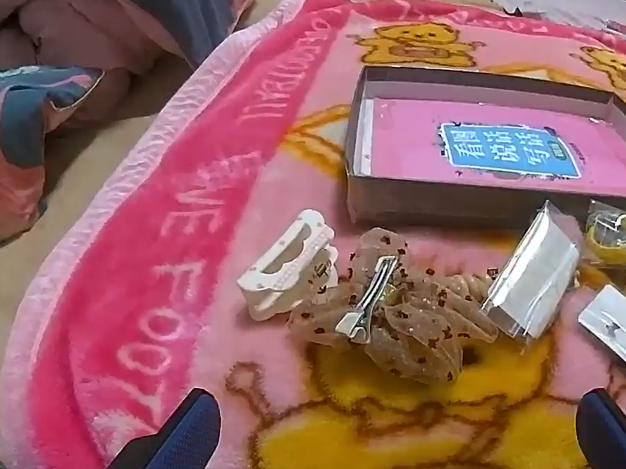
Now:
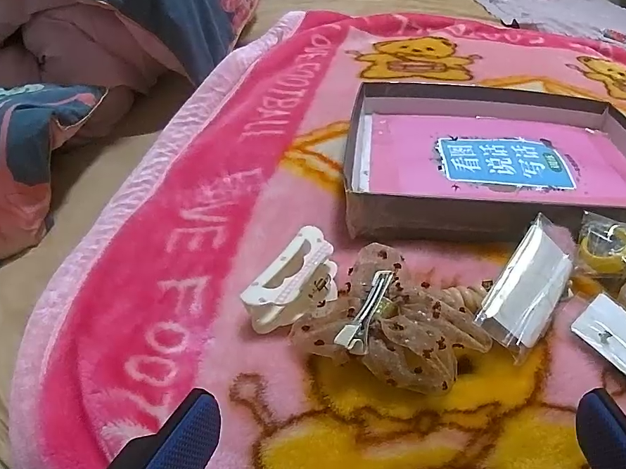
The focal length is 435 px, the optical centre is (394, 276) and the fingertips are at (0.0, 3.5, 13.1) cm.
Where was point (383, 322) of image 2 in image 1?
[387, 310]
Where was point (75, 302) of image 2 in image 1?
[67, 287]
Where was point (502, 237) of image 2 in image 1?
[507, 224]
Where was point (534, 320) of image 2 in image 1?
[541, 310]
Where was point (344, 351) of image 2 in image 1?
[345, 339]
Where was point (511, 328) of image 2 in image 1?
[518, 318]
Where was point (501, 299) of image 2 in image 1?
[508, 288]
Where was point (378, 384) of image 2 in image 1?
[380, 374]
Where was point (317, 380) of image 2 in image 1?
[317, 369]
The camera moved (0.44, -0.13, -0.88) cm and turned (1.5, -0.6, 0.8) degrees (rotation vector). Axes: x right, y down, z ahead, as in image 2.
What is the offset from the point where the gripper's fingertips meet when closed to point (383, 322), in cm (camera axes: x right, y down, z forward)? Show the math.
Same point in image 1: (387, 310)
Lens distortion: small
Without the rotation = (387, 310) rotated by (-1.5, 0.6, -0.8) degrees = (392, 322)
Disparity in x = 392 − 383 = 9 px, too small to triangulate
Depth by eye ≈ 21.1 cm
Right of the camera = (x − centre x) × depth ÷ focal length = (383 − 394) × 21.1 ÷ 435 = -0.5 cm
Down from the camera = (y − centre y) × depth ÷ focal length = (322 − 276) × 21.1 ÷ 435 = 2.2 cm
Offset = (right, down, depth) − fingertips = (-0.5, 2.2, 21.1) − (0.0, 3.5, 13.1) = (-0.5, -1.3, 8.0) cm
Between the fingers? no
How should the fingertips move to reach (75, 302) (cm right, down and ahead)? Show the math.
Same point in image 1: (67, 287)
Lens distortion: too large to triangulate
Depth by eye ≈ 24.2 cm
Right of the camera ≈ -22.2 cm
Down from the camera ≈ 1.8 cm
Offset = (right, down, depth) − fingertips = (-22.2, 1.8, 24.2) − (0.0, 3.5, 13.1) = (-22.2, -1.7, 11.1) cm
Between the fingers? no
